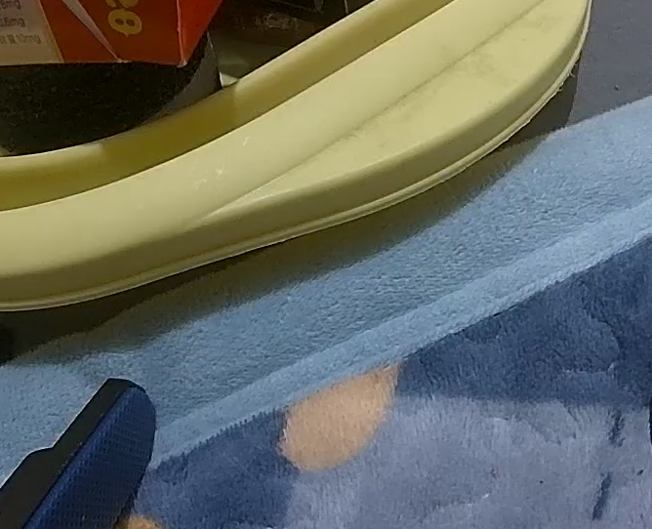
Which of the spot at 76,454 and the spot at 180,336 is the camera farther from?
The spot at 180,336.
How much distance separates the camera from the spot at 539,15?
0.121 meters.
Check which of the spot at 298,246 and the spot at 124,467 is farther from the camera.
The spot at 298,246.
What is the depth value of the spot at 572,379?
0.109 meters.
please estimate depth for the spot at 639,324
0.111 meters.
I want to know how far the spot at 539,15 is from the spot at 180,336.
0.106 meters.
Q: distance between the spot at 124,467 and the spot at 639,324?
0.104 meters.
